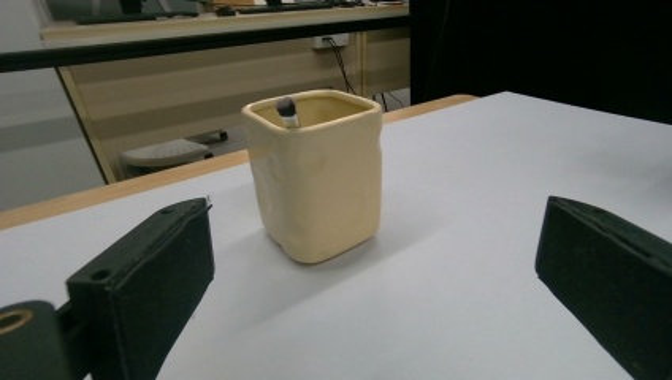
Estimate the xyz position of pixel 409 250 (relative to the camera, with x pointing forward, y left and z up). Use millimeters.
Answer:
(267, -58, -48)

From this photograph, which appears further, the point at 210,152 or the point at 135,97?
the point at 210,152

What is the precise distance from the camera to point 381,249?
0.890 ft

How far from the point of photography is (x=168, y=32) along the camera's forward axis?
3.765 ft

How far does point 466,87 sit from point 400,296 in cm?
146.8

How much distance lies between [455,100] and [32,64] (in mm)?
968

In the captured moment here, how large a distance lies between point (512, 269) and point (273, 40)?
3.408 feet

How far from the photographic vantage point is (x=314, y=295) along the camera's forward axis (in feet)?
0.763

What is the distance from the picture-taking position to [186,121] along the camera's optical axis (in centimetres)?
134.1

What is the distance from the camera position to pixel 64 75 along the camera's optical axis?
107.9cm

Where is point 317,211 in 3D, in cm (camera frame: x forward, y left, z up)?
(22.9, 1.1, -1.5)

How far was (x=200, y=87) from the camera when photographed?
4.313 ft

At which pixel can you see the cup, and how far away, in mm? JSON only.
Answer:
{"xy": [316, 173], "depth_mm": 215}

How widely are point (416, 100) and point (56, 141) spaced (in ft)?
4.618

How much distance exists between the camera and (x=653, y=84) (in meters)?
0.863

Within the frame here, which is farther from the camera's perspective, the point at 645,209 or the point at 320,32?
the point at 320,32

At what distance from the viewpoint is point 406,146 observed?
45.0 centimetres

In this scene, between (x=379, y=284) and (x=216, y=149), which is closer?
(x=379, y=284)
